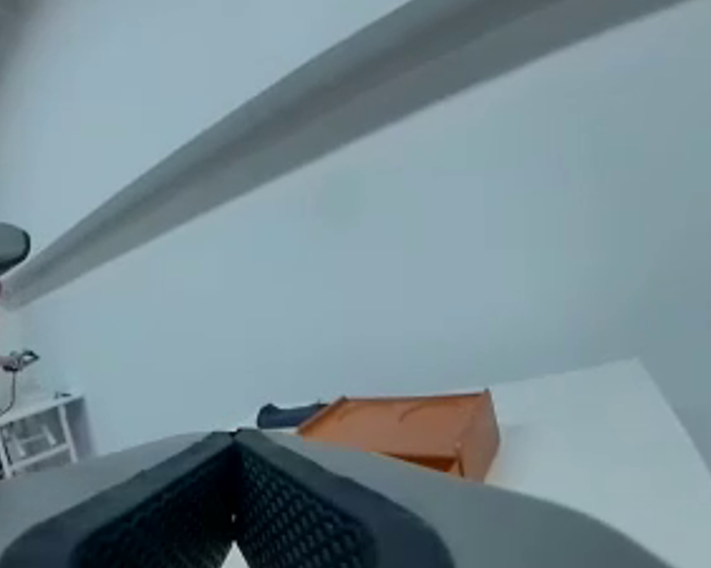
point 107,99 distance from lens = 1.015 m
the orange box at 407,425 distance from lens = 0.506 m
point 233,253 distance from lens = 1.084 m
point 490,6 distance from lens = 0.709 m
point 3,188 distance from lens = 1.510 m
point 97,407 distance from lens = 1.579 m
